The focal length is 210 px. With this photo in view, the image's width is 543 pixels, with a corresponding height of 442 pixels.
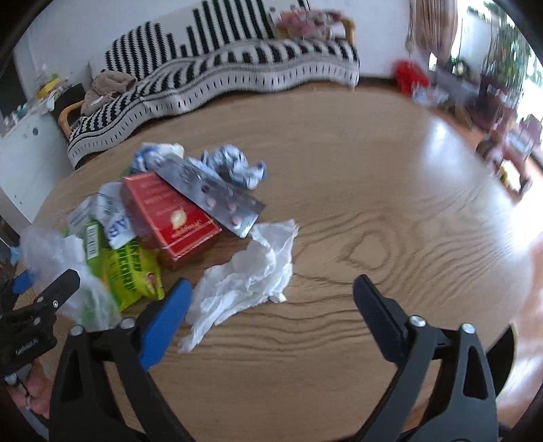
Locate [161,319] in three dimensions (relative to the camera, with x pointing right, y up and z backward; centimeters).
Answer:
(-4.9, -4.2, -7.4)

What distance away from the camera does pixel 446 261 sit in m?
0.154

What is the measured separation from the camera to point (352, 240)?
0.185 m

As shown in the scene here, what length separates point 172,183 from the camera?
17.6 centimetres

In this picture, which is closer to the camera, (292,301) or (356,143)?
(292,301)

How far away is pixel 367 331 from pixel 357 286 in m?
0.068

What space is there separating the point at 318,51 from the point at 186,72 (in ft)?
1.998

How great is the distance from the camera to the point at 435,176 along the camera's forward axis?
0.716ft

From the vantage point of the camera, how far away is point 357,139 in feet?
0.898

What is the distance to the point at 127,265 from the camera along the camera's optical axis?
0.469 feet

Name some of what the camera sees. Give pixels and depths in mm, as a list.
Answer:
- white tissue [247,272]: 151 mm
- green wrapper [129,268]: 142 mm
- red box [169,214]: 161 mm
- silver blister pack [217,197]: 189 mm

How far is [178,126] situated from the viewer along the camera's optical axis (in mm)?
380

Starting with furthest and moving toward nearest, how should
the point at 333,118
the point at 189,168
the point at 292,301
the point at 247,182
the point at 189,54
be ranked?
the point at 189,54, the point at 333,118, the point at 247,182, the point at 189,168, the point at 292,301

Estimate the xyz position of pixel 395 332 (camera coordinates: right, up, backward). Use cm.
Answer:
(4.9, -4.4, -6.4)

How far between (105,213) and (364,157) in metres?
0.328

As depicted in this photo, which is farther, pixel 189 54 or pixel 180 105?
pixel 189 54

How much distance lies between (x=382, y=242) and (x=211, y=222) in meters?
0.161

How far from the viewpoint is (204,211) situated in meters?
0.184
